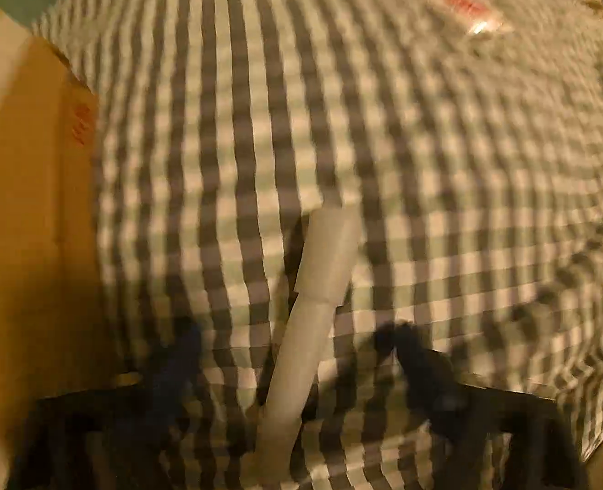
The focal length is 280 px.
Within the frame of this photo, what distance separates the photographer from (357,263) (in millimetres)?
110

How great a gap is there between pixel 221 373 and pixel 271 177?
0.087 meters

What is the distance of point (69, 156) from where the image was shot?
3.93 inches

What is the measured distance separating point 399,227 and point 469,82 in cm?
9.3

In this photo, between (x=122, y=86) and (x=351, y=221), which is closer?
(x=351, y=221)

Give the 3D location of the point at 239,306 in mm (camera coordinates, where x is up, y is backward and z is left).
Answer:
(-25, -111, 25)

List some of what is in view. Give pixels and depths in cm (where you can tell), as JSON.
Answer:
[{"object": "pale cylindrical tube", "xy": [311, 324], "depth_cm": 9.9}, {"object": "brown cardboard box", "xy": [22, 209]}, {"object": "grey-and-white checked bedcover", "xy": [444, 172], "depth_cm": 11.2}]

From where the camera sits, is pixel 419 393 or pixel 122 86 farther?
pixel 122 86

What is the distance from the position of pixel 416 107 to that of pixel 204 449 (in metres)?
0.194

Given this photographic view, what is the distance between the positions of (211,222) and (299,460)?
0.112 meters

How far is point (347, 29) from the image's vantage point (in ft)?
0.387

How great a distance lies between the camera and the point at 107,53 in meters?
0.125

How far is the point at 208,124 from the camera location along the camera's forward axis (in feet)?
0.396

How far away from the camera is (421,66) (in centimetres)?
11.5

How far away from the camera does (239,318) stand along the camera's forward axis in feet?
0.361

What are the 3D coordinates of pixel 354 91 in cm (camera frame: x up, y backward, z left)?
(7.2, -11.7, -2.5)

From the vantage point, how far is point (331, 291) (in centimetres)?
9.9

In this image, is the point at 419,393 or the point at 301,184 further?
the point at 301,184
